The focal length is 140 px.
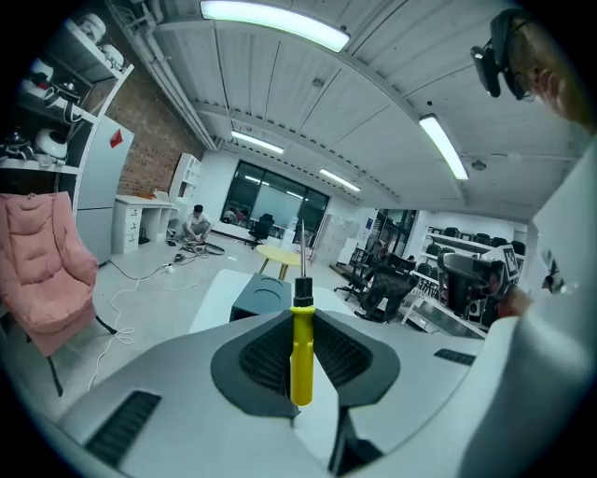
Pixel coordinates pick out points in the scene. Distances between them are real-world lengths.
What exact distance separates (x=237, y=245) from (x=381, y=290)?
3750 mm

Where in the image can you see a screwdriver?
(300, 341)

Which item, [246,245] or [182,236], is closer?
[182,236]

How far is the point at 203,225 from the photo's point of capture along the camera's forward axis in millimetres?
2758

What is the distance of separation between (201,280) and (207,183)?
12.169ft

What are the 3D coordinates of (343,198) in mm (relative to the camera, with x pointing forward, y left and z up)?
(5351, -1689, 1721)

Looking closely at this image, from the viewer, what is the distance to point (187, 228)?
250.0 cm

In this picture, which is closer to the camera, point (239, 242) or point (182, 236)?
point (182, 236)

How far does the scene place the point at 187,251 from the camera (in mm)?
2221

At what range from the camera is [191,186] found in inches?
128.02

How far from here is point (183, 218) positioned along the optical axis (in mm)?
2804

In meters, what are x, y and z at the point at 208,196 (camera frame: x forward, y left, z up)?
(4.027, 3.041, 1.481)

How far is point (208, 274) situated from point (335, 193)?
16.255 ft

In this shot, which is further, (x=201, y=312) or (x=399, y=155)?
(x=399, y=155)

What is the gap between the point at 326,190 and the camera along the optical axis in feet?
16.94

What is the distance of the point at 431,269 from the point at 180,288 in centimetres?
429.9

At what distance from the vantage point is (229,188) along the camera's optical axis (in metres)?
4.37

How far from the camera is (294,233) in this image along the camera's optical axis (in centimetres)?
477.6
